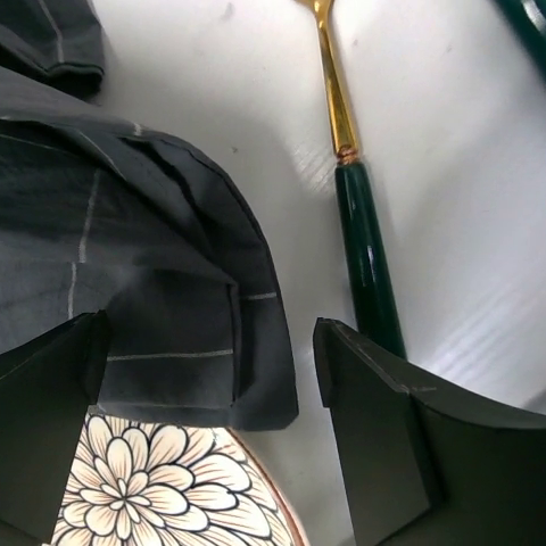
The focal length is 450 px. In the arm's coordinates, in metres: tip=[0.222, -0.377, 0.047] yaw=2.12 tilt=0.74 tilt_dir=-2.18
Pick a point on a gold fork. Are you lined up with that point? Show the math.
Gold fork: at (377, 315)
Where the gripper would land if lowered vertically: (208, 327)
Gap right in the picture ≈ 0.053 m
Gap up in the picture ≈ 0.003 m
Picture right, in the arm's axes = (cos(yaw), sin(yaw)) = (cos(2.12), sin(2.12)) = (-0.522, 0.853)
Picture up, in the arm's axes = (-sin(yaw), cos(yaw)) = (-0.853, -0.522)
Move = gap right × picture right + gap up × picture up = 0.053 × (-0.522, 0.853) + 0.003 × (-0.853, -0.522) = (-0.030, 0.044) m
Target = tip + move = (0.222, -0.377) + (-0.030, 0.044) = (0.192, -0.333) m
Distance to move = √((-0.030)² + 0.044²) = 0.053 m
Lined up (within 0.02 m)? 0.053 ≥ 0.02, so no
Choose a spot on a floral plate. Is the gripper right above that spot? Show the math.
Floral plate: at (149, 484)
Where the gripper would land if lowered vertically: (208, 327)
Gap right in the picture ≈ -0.043 m
Gap up in the picture ≈ -0.095 m
Picture right, in the arm's axes = (cos(yaw), sin(yaw)) = (cos(2.12), sin(2.12)) = (-0.522, 0.853)
Picture up, in the arm's axes = (-sin(yaw), cos(yaw)) = (-0.853, -0.522)
Move = gap right × picture right + gap up × picture up = -0.043 × (-0.522, 0.853) + (-0.095) × (-0.853, -0.522) = (0.103, 0.013) m
Target = tip + move = (0.222, -0.377) + (0.103, 0.013) = (0.325, -0.364) m
Distance to move = √(0.103² + 0.013²) = 0.104 m
Lined up (within 0.02 m)? 0.104 ≥ 0.02, so no
